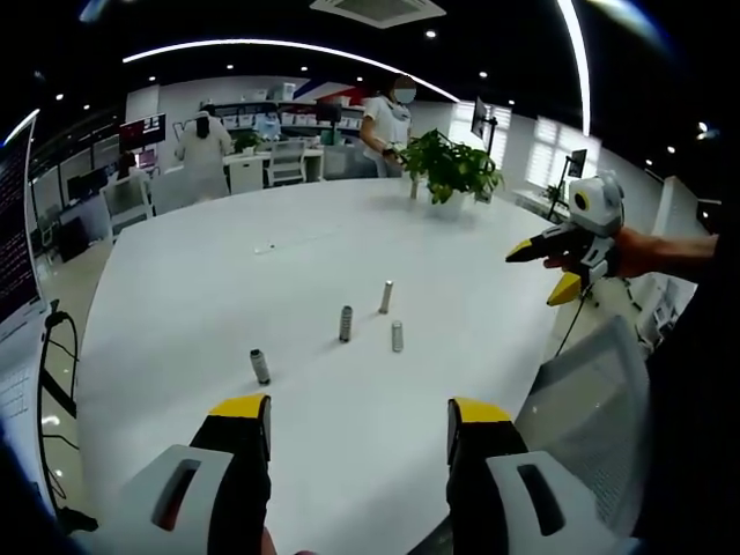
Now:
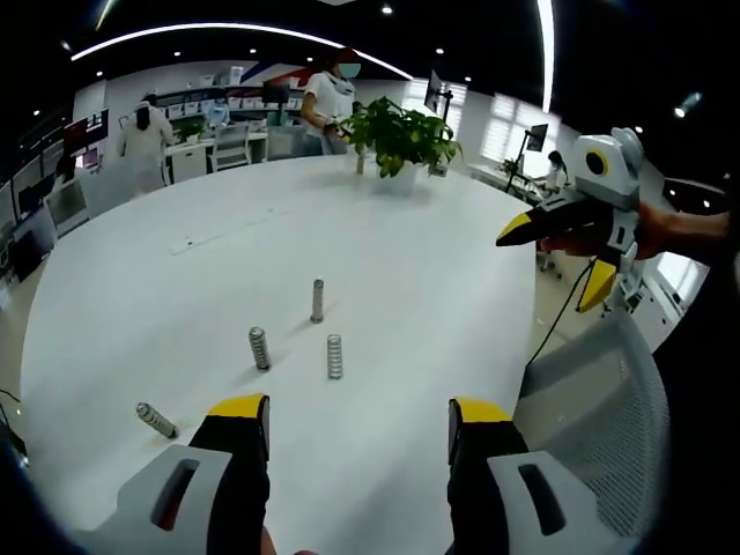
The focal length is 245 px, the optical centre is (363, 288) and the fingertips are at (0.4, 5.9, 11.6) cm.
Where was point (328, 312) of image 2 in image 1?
[392, 309]
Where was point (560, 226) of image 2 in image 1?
[557, 249]
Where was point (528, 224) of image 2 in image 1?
[530, 247]
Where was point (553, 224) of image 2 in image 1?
[552, 248]
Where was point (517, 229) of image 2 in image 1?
[521, 250]
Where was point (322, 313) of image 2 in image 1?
[387, 308]
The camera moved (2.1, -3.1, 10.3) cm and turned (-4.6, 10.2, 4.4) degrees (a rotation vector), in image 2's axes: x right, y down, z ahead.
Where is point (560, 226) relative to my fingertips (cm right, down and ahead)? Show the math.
Same point in image 1: (557, 249)
Lens distortion: too large to triangulate
Depth ≈ 18.7 cm
Right of the camera ≈ 20.5 cm
Down from the camera ≈ -6.5 cm
From the fingertips = (right, down, depth) - fingertips = (20.5, -6.5, 18.7) - (0.4, 5.9, 11.6) = (20.1, -12.4, 7.1) cm
Would the fingertips close on that exact spot? no
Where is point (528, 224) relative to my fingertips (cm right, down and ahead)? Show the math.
Same point in image 1: (530, 247)
Lens distortion: too large to triangulate
Depth ≈ 19.9 cm
Right of the camera ≈ 16.7 cm
Down from the camera ≈ -6.4 cm
From the fingertips = (right, down, depth) - fingertips = (16.7, -6.4, 19.9) - (0.4, 5.9, 11.6) = (16.3, -12.3, 8.3) cm
Would the fingertips close on that exact spot? no
